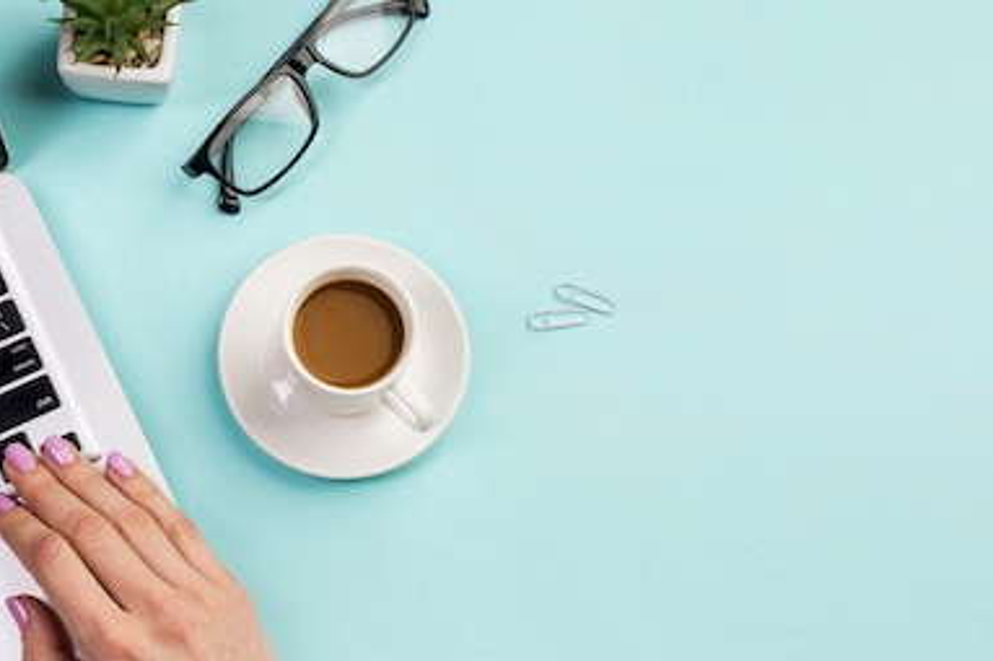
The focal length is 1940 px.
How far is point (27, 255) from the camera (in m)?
0.819
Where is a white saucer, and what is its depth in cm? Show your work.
Position in the image: (333, 431)
Edges: (221, 353), (465, 377)
Size in pixels = sqrt((465 - 221)^2 + (377 - 353)^2) = 245 px
Physical size: about 10.6 cm
Distance from the camera = focal length * physical size / size in pixels = 1940 * 10.6 / 245 = 83.9 cm
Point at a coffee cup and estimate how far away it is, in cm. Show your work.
Position in the image: (351, 346)
Edges: (317, 273), (418, 431)
Size in pixels = sqrt((418 - 317)^2 + (431 - 273)^2) = 188 px
Physical size: about 7.9 cm
Distance from the camera = focal length * physical size / size in pixels = 1940 * 7.9 / 188 = 81.5 cm
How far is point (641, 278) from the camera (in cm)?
87.1
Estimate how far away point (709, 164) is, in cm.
87.9
